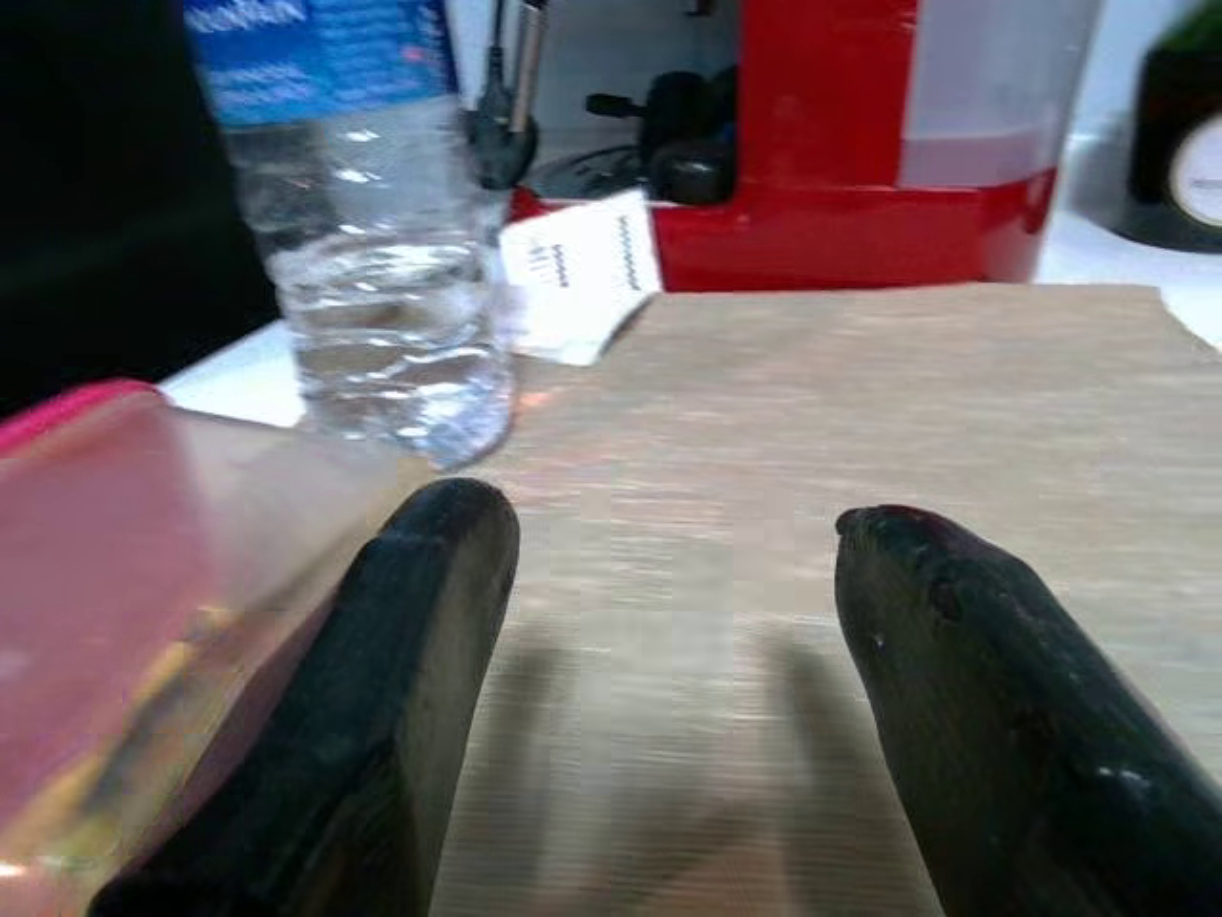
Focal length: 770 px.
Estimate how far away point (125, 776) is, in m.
0.08
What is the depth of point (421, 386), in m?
0.22
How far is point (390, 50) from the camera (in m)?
0.18
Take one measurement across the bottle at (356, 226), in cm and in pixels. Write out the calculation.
True span ≈ 5.9 cm
Opposite edges: (258, 245), (474, 205)
Span in the image = √((474 - 258)² + (245 - 205)²) = 220 px
